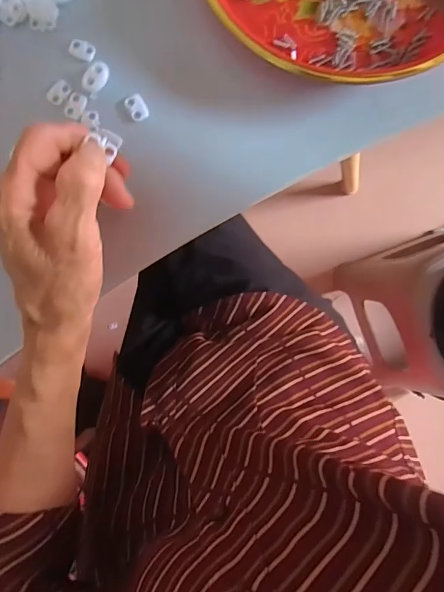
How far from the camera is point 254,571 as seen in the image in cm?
21.0

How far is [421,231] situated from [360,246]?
151mm

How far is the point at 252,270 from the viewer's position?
436mm

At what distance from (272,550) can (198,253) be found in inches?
11.19

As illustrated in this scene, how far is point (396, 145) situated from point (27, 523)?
995 millimetres

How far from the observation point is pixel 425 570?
0.186 m

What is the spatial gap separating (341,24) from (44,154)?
0.216 m

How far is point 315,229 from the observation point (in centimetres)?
102.1

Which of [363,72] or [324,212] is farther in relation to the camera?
[324,212]

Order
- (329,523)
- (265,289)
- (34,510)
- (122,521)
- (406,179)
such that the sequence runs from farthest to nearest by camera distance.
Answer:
(406,179) > (265,289) > (122,521) > (34,510) > (329,523)

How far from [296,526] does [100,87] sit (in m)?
0.310

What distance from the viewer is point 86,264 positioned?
21.2 cm

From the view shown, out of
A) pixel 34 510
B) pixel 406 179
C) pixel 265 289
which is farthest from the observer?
pixel 406 179

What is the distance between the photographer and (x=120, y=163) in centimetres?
24.0

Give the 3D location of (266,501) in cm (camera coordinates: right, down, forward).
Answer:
(2.8, 12.9, 25.8)

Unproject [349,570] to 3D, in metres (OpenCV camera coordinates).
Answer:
(0.062, 0.133, 0.199)

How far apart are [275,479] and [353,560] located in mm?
72

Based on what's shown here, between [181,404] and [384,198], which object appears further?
[384,198]

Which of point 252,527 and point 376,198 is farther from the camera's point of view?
point 376,198

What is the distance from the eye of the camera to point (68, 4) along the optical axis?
276mm

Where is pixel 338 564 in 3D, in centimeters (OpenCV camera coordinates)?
(5.8, 13.3, 20.5)

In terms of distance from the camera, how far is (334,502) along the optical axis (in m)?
0.237

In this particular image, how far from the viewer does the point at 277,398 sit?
389 millimetres
